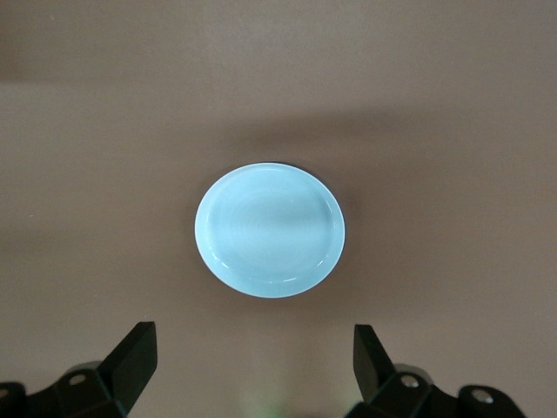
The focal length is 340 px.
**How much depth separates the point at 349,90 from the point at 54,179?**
5.7 cm.

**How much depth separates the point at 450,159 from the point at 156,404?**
17.8 cm.

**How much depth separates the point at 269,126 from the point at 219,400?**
17.0 cm.

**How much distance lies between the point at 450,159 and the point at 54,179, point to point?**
48.3 cm.

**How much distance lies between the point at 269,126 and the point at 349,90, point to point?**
9.6 cm.

